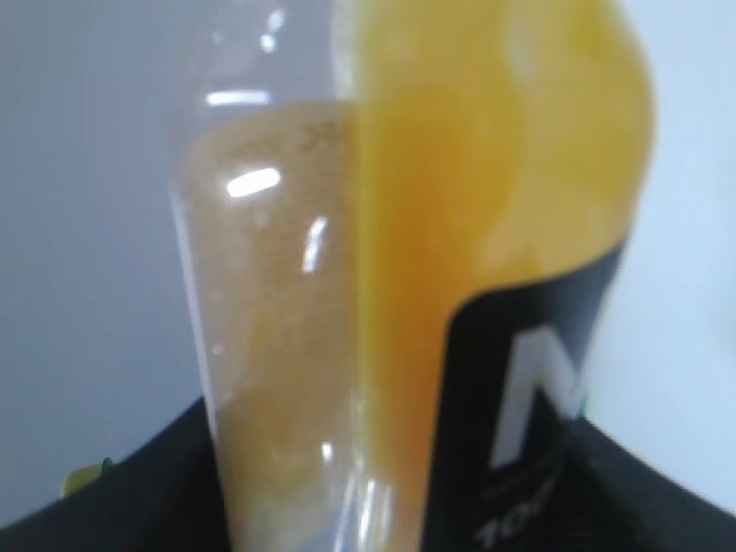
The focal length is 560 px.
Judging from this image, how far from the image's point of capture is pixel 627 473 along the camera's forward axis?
0.258 ft

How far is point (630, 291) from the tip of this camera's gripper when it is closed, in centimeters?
12.9

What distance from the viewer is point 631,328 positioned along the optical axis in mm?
210

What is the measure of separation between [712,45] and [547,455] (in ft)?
0.419

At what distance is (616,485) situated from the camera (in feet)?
0.247

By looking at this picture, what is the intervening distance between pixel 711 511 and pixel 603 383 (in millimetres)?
173

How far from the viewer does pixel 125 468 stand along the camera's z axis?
8.0cm

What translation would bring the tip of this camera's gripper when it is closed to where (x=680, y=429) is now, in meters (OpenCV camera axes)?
(0.105, 0.027, 0.078)

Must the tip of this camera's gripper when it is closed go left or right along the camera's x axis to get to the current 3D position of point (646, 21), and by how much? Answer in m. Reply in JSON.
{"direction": "right", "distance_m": 0.083}

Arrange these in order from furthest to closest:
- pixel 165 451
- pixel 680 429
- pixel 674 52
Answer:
pixel 680 429
pixel 674 52
pixel 165 451

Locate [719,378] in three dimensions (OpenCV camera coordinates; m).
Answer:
(0.108, 0.037, 0.177)

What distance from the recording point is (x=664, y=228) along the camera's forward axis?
0.186 metres

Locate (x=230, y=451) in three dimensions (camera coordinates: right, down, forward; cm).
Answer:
(-2.4, 3.3, 9.7)

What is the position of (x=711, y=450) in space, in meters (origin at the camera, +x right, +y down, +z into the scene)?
(0.111, 0.062, 0.185)

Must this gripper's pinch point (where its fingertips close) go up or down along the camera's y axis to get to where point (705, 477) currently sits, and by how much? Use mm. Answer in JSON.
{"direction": "down", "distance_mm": 41}

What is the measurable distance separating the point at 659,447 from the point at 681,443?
13mm

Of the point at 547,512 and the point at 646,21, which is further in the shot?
the point at 646,21

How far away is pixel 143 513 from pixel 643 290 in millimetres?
181

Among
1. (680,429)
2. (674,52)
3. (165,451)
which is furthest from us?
(680,429)

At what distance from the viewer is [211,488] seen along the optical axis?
8.8 centimetres

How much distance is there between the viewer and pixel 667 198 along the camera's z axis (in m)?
0.181

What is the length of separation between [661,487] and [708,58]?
13.0 cm

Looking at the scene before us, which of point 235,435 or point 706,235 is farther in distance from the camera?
point 706,235

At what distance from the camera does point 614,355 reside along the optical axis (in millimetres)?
223

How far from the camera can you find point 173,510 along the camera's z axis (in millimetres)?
72

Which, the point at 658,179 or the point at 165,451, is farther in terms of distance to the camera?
the point at 658,179

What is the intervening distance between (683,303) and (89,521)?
0.179 meters
